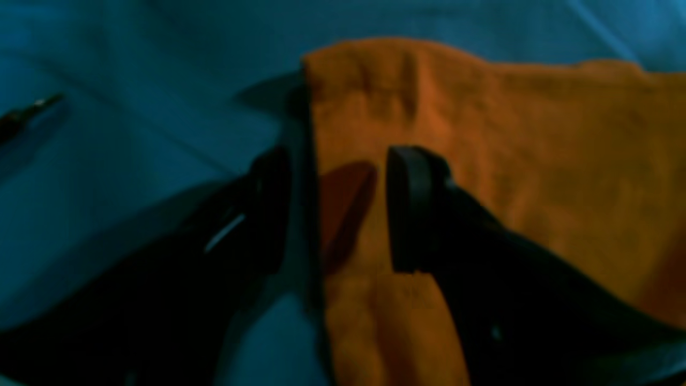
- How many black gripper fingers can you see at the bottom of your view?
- Two fingers
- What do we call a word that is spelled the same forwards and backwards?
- It is called a palindrome.
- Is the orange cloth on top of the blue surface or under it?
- On
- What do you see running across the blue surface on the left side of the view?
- A thin, dark diagonal line runs across it, like a seam or crease.
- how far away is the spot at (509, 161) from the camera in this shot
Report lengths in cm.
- ~14.4 cm
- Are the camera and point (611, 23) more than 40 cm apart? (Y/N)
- N
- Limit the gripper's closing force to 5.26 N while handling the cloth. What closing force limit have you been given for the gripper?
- 5.26 N
